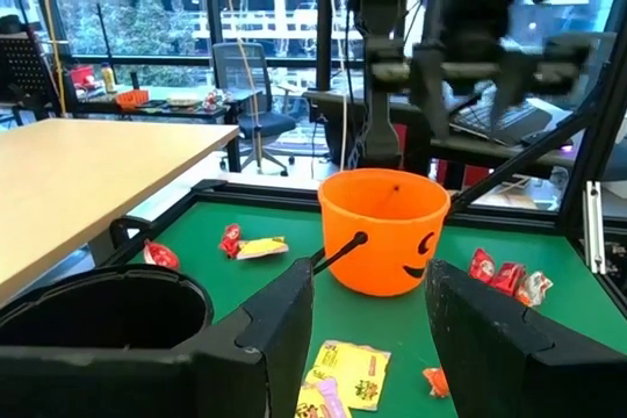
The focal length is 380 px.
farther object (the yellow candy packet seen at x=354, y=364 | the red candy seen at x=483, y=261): The red candy
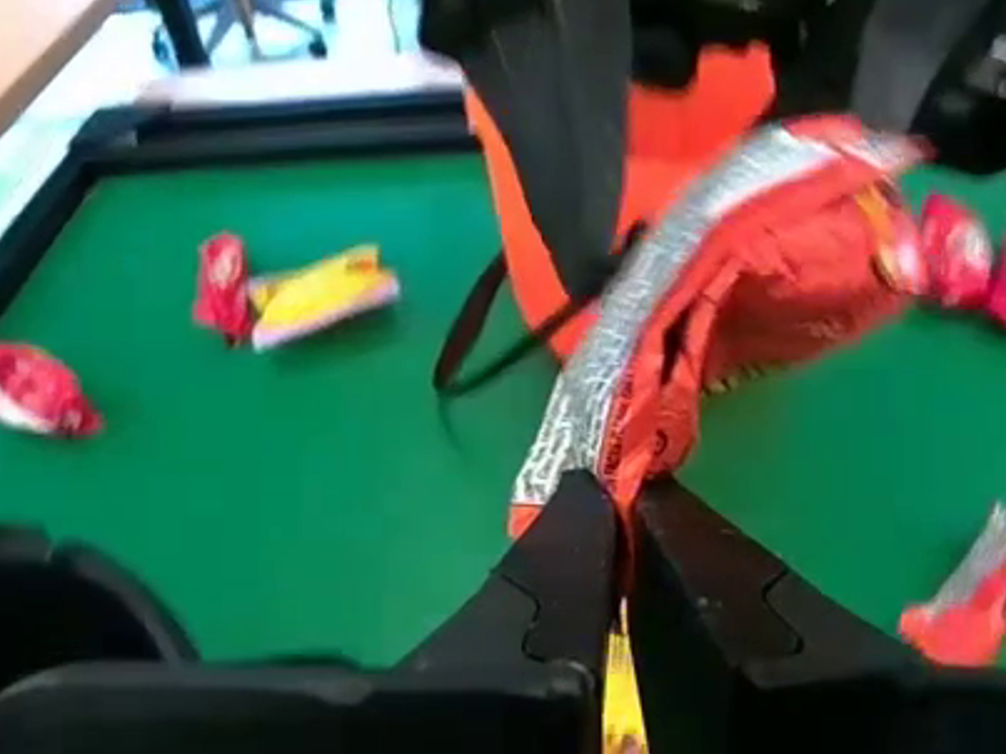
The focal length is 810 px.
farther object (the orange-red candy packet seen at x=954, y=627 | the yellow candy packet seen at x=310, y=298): The yellow candy packet
